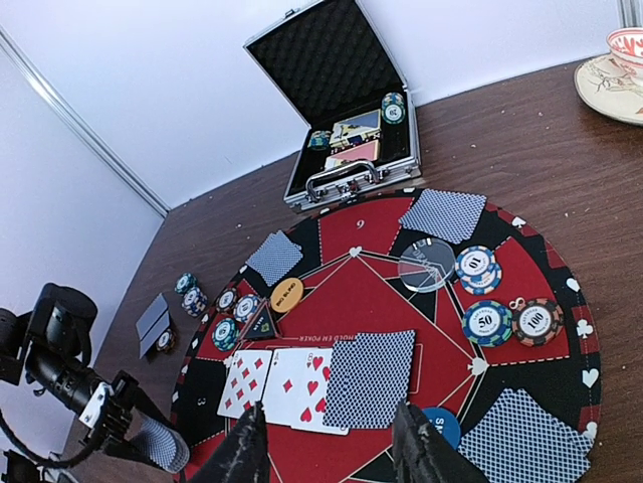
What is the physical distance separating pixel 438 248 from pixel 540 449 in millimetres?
213

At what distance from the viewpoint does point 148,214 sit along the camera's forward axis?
0.883m

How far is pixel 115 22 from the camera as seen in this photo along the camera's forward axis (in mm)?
505

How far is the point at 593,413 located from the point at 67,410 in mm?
849

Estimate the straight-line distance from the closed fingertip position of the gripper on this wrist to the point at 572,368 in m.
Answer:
0.218

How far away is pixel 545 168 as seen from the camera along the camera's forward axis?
0.330 m

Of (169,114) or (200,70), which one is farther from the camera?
(169,114)

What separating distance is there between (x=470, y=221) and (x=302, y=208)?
26.0cm

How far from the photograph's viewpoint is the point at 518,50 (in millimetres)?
449

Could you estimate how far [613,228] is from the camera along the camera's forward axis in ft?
0.794

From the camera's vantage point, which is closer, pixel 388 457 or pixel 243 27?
pixel 388 457

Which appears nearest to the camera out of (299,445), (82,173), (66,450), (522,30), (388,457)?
(388,457)

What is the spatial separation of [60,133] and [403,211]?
2.803 ft

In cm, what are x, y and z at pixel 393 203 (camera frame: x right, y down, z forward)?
(8.4, -4.4, 42.4)

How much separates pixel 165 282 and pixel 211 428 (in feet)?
1.209

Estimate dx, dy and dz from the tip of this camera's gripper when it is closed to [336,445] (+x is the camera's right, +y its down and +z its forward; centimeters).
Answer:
(0.7, 12.6, 17.0)

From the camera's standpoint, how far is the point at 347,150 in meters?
0.525

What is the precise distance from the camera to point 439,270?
31.8 centimetres

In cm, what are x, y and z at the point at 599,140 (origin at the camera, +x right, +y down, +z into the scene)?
(32.6, -11.7, 30.5)

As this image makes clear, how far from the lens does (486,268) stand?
291 millimetres

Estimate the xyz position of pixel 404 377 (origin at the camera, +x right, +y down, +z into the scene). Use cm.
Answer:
(6.7, 11.9, 27.1)

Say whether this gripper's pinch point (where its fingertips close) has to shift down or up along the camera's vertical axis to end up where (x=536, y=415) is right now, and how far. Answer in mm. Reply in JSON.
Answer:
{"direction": "down", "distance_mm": 74}

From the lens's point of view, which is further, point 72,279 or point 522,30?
point 72,279

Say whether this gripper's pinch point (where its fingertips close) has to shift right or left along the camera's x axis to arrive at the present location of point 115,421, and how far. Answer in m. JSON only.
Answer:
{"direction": "left", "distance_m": 0.187}

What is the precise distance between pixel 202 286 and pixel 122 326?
0.262m

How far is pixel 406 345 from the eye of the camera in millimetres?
290

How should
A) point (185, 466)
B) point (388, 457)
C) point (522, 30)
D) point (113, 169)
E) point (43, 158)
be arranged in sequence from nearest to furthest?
point (388, 457) < point (185, 466) < point (522, 30) < point (43, 158) < point (113, 169)
